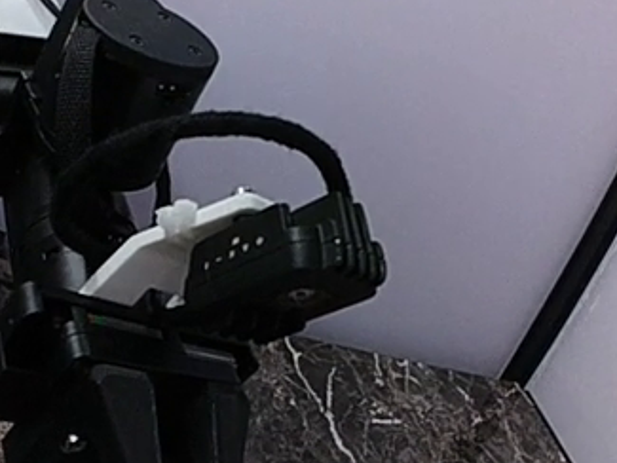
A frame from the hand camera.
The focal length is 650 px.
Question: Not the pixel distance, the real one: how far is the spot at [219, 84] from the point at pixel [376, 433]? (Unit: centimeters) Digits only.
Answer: 40.1

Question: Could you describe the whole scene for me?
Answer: Black mechanical parts fill the left side, with a boxy black device on a white bracket and a cable arching over it. Behind them is a large, plain, pale greyish-lilac surface, with a dark marble-patterned surface along the bottom. A black strip runs diagonally down the right side, with another pale area beyond it.

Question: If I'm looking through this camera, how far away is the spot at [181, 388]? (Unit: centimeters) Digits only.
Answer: 20.8

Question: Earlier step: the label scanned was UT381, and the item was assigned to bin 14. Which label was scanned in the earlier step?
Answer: The label scanned was UT381.

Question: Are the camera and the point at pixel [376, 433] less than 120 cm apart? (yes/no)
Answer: yes

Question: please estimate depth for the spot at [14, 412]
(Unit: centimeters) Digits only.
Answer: 19.0

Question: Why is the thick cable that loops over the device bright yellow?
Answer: It isn't yellow; it's black.

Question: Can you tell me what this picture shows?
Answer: It shows black robot hardware with a cable and a white bracket, in front of a plain pale surface and a dark, white-veined marble-look surface.

